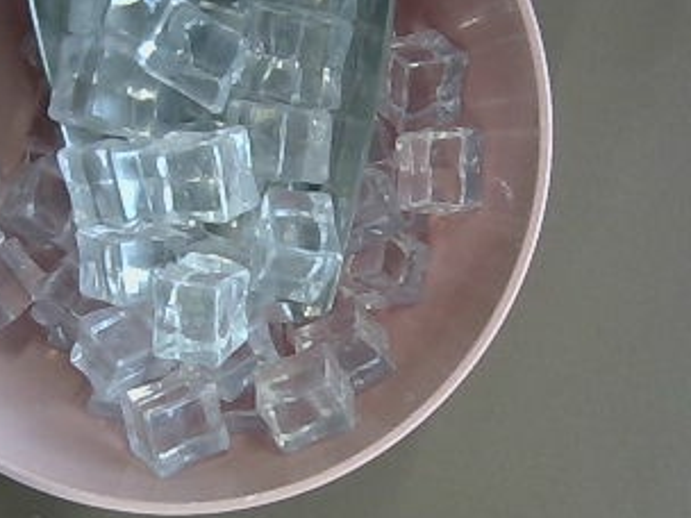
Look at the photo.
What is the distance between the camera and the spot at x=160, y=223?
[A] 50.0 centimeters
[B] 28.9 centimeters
B
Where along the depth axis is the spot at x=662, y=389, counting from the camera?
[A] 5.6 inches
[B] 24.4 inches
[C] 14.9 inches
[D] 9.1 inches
C
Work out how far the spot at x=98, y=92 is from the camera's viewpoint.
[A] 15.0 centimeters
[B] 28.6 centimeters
B
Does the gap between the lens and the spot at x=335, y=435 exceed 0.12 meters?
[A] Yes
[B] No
A
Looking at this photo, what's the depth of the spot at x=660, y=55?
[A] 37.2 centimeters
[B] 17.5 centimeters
A
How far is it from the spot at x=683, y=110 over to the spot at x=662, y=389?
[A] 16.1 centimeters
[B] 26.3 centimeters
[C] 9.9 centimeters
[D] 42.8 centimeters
C
